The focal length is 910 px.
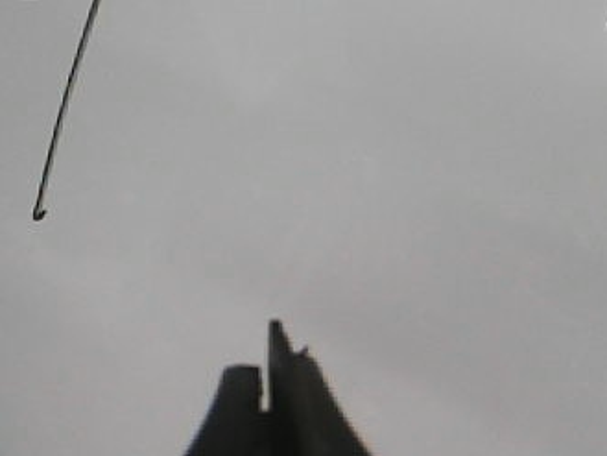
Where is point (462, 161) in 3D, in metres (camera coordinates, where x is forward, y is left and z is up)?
(0.334, -0.058, 0.024)

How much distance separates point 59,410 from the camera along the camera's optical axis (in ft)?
1.379

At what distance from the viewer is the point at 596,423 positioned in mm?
329

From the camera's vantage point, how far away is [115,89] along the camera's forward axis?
385 mm

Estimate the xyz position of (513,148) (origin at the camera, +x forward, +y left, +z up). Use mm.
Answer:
(326, -74, 28)

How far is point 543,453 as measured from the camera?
338mm

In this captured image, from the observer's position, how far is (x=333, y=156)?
1.156 ft

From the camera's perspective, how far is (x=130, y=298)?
0.398 meters

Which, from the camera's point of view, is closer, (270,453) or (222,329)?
(270,453)

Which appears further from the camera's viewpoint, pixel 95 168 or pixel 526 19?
pixel 95 168

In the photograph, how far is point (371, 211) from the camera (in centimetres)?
34.9

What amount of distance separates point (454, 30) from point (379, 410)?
148 mm

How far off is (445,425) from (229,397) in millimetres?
262

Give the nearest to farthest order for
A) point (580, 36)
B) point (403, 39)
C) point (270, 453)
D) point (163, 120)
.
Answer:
1. point (270, 453)
2. point (580, 36)
3. point (403, 39)
4. point (163, 120)

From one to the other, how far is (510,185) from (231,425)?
249 mm

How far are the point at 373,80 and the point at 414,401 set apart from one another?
0.123 meters

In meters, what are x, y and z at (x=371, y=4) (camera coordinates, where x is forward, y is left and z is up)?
(0.338, -0.026, 0.084)

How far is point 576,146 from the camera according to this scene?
12.53 inches

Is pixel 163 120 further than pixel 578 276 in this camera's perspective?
Yes

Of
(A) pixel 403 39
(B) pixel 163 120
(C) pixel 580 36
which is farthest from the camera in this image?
(B) pixel 163 120

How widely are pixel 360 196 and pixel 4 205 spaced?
17.3 cm

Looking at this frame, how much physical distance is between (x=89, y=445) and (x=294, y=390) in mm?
338

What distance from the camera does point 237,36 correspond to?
1.184 feet
